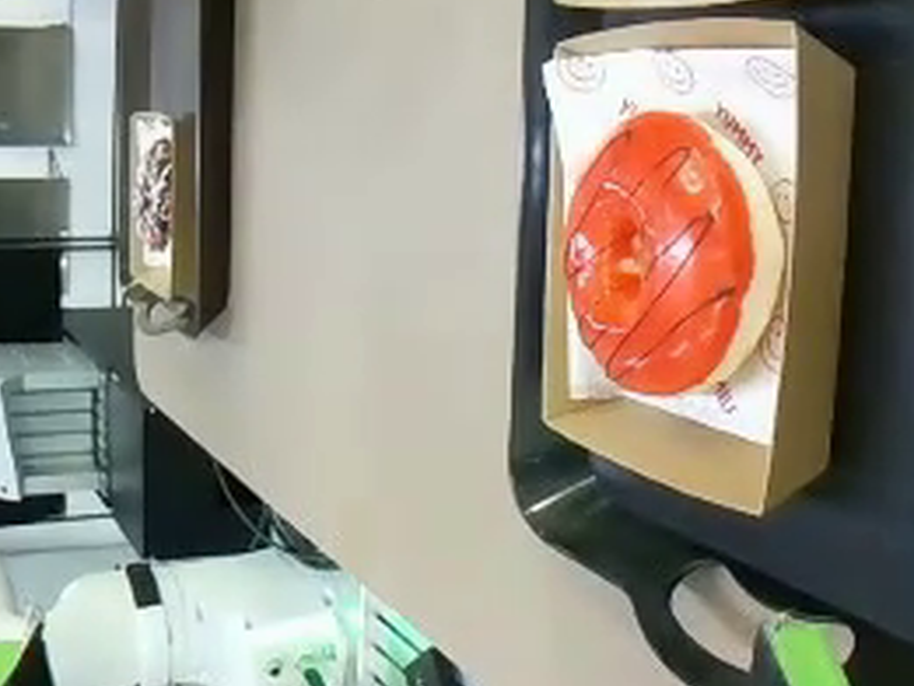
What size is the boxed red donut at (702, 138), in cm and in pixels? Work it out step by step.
Actual span: about 15.2 cm
Opposite edges: (693, 494), (699, 18)
Apparent span = sqrt((699 - 693)^2 + (494 - 18)^2) = 476 px
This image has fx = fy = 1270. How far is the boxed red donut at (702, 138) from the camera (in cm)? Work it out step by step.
Depth = focal length * actual span / apparent span = 1270 * 15.2 / 476 = 40.6 cm
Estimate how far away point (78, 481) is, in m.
2.197
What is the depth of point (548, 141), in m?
0.492
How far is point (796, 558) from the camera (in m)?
0.394
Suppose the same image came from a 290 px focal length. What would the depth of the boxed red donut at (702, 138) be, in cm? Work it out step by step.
Depth = focal length * actual span / apparent span = 290 * 15.2 / 476 = 9.3 cm
